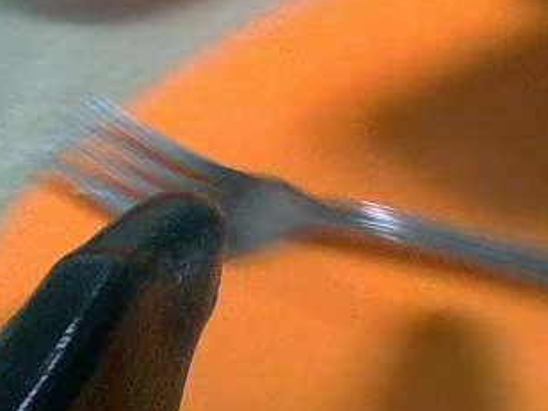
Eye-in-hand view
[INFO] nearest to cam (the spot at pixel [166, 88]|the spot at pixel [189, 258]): spot at pixel [189, 258]
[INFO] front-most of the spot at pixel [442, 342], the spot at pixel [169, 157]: spot at pixel [442, 342]
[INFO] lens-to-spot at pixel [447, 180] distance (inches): 6.2
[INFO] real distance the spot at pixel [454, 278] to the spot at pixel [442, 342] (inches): 0.6
